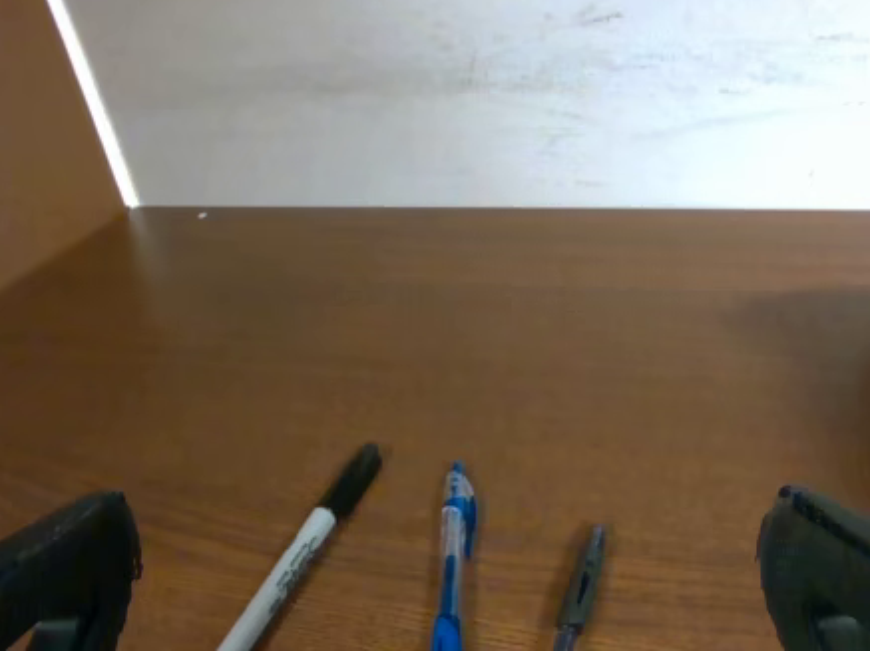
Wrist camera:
Which do the jaws come closer to, the grey pen at (x=584, y=584) or the black-capped white marker at (x=349, y=488)?
The grey pen
Where along the depth axis is the blue pen at (x=460, y=494), counting from the camera, in cm?
Approximately 31.3 centimeters
